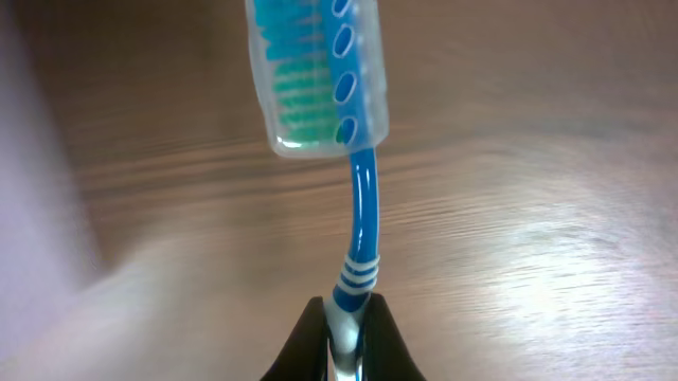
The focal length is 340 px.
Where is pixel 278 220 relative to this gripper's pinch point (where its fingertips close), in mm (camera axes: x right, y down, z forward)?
(-34, -16, 107)

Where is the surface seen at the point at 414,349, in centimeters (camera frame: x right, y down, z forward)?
(5.0, 10.2, 21.8)

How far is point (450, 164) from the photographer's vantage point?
0.591 ft

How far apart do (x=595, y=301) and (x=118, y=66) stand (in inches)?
11.67

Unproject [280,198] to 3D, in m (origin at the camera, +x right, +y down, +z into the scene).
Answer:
(-0.032, 0.005, 0.197)

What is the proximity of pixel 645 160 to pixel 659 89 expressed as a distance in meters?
0.034

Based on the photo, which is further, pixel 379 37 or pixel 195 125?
pixel 195 125

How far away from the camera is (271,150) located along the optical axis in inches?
7.43

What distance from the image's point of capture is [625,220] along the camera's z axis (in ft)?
0.585

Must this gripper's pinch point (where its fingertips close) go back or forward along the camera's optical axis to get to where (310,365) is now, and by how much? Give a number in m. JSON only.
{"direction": "back", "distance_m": 0.034}

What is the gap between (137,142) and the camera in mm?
196

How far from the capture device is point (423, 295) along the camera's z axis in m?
0.205

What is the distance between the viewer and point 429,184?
18.5 cm

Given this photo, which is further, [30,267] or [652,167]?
[30,267]

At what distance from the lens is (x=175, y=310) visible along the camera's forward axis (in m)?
0.231

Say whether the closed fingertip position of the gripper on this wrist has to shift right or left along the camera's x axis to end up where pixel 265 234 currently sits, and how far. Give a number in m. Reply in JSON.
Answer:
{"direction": "left", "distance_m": 0.042}

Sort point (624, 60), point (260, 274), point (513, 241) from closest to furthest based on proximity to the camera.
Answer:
point (624, 60), point (513, 241), point (260, 274)

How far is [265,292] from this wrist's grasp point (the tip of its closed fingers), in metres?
0.134

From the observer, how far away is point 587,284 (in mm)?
192

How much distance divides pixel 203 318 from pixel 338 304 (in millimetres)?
179

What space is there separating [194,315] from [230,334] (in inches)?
1.08

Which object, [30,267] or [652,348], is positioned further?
[30,267]

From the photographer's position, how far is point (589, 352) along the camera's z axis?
20.4cm

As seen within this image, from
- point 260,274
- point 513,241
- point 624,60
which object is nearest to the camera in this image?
point 624,60

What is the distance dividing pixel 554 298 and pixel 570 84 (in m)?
0.119

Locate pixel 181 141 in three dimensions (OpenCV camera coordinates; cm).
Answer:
(-8.7, -2.7, 19.3)

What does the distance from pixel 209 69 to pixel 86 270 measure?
0.535ft
